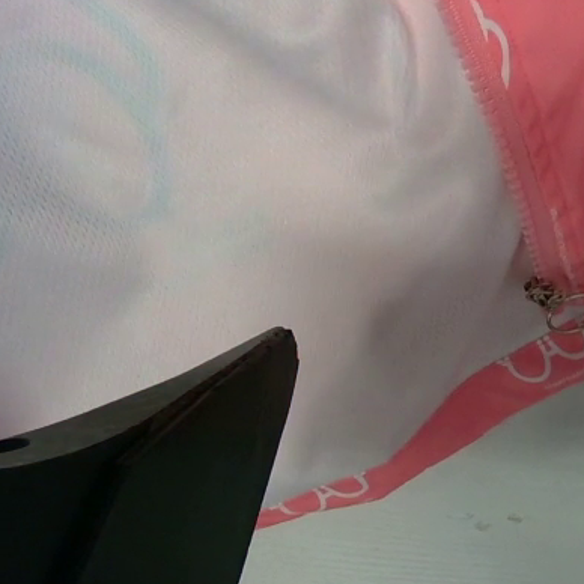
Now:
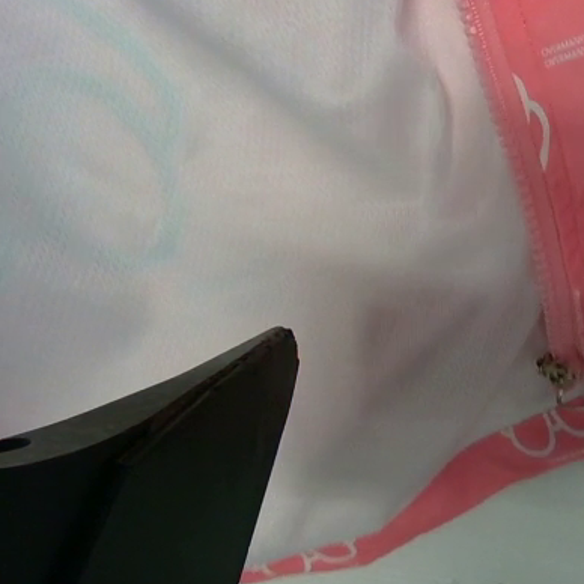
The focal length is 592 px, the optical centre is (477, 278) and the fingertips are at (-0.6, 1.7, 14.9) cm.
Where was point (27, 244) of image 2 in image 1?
[26, 213]
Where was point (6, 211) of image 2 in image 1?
[4, 184]
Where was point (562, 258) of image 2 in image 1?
[535, 176]
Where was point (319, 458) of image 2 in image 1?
[322, 396]
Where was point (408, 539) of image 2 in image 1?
[417, 472]
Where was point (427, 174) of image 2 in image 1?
[396, 104]
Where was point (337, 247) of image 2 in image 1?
[320, 189]
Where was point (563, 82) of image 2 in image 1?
out of view
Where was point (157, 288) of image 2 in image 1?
[153, 245]
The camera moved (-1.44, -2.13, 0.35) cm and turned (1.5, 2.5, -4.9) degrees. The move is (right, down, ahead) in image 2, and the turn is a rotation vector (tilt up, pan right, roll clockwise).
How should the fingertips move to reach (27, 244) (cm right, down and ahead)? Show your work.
Same point in image 1: (26, 213)
Lens distortion: small
Without the rotation = (26, 213) rotated by (-1.5, -2.5, 4.9) degrees = (-8, 186)
Disparity in y = 186 − 244 = -58 px
Pixels from centre = 186 − 278 = -92 px
Depth = (focal length × move down − pixels from centre × move ahead) / disparity = (592 × (-2.13) − (-92) × 0.35) / (-58) = (-1260.96 − (-32.2)) / (-58) = -1228.76 / (-58) = 21.2 cm
Right of the camera ≈ -16.4 cm
Down from the camera ≈ -1.2 cm
From the fingertips = (right, down, depth) − fingertips = (-16.4, -1.2, 21.2) − (-0.6, 1.7, 14.9) = (-15.8, -2.9, 6.3) cm
Between the fingers? no
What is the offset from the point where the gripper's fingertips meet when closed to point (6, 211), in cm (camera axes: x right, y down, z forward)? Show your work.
Same point in image 1: (4, 184)
Lens distortion: small
Without the rotation = (4, 184) rotated by (-1.5, -2.5, 4.9) degrees = (-28, 154)
Disparity in y = 154 − 211 = -57 px
Pixels from centre = 154 − 278 = -124 px
Depth = (focal length × move down − pixels from centre × move ahead) / disparity = (592 × (-2.13) − (-124) × 0.35) / (-57) = (-1260.96 − (-43.4)) / (-57) = -1217.56 / (-57) = 21.4 cm
Right of the camera ≈ -17.3 cm
Down from the camera ≈ -2.5 cm
From the fingertips = (right, down, depth) − fingertips = (-17.3, -2.5, 21.4) − (-0.6, 1.7, 14.9) = (-16.7, -4.2, 6.5) cm
Between the fingers? no
